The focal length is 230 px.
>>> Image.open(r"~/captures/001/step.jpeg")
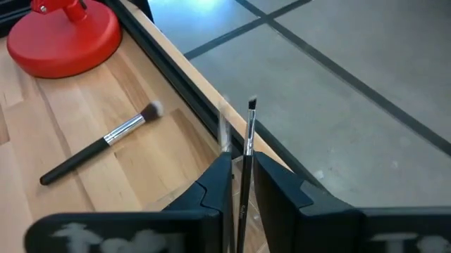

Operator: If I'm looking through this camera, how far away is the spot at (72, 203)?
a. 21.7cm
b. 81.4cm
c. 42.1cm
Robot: a.
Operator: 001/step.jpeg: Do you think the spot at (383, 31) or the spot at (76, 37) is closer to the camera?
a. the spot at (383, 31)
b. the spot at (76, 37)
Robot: b.
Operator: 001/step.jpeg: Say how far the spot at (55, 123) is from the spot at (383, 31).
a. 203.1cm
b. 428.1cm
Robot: a.
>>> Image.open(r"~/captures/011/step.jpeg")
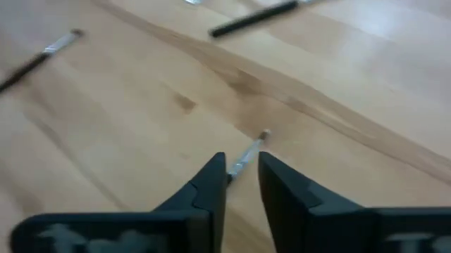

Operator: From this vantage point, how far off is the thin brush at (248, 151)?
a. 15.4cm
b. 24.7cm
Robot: a.
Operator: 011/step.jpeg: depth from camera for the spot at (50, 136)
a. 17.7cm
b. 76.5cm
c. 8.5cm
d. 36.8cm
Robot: a.
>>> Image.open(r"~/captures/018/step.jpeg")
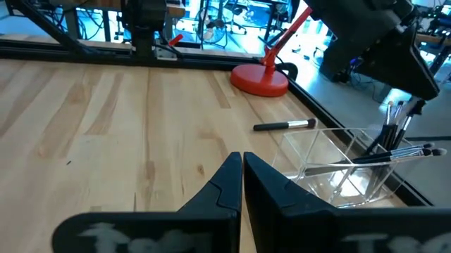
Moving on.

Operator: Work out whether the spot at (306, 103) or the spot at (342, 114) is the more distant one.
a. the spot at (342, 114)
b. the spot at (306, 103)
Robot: a.
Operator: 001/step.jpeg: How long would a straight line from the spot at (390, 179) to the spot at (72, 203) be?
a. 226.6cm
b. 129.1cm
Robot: b.
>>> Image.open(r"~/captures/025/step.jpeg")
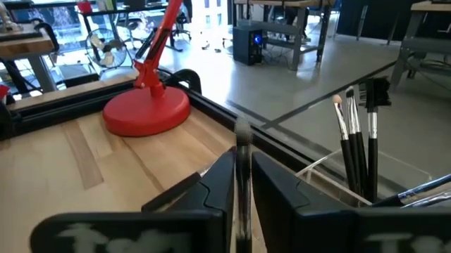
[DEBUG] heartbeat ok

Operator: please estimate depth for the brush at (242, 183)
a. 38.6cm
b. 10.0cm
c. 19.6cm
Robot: b.
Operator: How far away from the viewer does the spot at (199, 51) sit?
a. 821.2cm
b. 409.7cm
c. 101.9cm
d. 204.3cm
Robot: b.
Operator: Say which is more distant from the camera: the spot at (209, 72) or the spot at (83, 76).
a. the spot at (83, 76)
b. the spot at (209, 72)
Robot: b.
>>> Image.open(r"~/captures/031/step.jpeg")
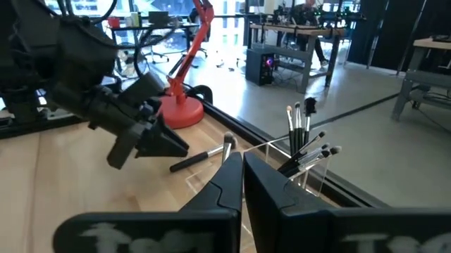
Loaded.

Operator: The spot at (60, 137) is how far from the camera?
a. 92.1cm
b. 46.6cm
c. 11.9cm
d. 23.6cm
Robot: b.
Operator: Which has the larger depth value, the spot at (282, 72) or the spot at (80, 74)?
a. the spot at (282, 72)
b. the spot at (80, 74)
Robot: a.
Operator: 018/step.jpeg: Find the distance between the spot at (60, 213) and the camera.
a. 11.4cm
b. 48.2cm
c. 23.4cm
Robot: c.
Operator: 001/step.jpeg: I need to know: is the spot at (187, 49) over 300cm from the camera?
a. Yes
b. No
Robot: b.
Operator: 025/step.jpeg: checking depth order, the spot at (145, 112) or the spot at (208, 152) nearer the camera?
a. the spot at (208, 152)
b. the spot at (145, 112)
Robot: a.
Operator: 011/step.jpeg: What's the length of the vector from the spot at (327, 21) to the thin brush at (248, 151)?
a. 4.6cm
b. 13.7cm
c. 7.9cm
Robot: b.
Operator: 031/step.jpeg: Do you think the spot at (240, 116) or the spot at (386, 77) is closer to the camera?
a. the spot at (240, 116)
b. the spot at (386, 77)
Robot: a.
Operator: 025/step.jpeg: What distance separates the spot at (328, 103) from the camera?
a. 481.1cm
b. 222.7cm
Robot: b.
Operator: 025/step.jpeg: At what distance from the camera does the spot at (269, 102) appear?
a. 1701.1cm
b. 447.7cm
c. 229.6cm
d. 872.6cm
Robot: c.
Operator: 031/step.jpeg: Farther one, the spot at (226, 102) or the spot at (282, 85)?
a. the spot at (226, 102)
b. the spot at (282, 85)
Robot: b.
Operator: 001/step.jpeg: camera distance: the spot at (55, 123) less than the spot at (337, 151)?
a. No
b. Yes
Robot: b.
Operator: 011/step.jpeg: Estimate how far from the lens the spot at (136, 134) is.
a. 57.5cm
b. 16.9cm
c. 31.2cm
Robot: b.
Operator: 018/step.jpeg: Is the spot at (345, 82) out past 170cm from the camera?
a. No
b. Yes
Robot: b.
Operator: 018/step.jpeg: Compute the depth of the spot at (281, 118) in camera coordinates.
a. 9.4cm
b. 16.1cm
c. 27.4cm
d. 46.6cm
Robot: d.
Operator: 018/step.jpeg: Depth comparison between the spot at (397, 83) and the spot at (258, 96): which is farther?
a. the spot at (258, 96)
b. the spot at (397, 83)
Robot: a.
